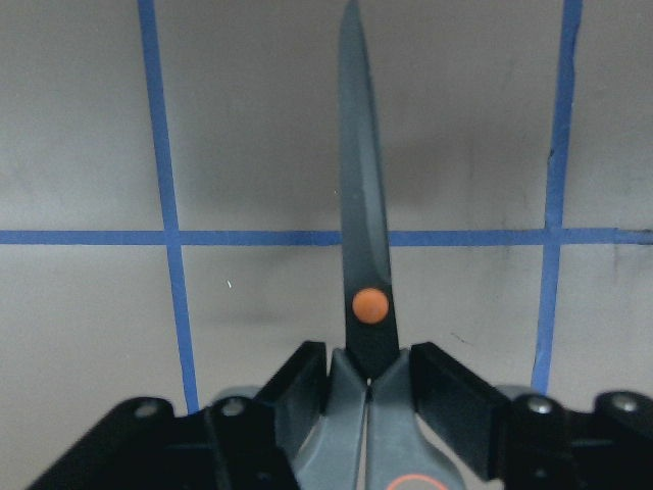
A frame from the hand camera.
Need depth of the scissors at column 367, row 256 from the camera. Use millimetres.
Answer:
approx. 146 millimetres
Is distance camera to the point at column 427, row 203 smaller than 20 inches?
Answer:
yes
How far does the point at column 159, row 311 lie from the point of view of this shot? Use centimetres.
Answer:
approx. 31.0 centimetres
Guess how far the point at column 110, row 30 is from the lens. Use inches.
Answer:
approx. 10.9 inches
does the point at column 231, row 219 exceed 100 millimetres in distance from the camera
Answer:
yes
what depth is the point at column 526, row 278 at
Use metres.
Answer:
approx. 0.287 metres
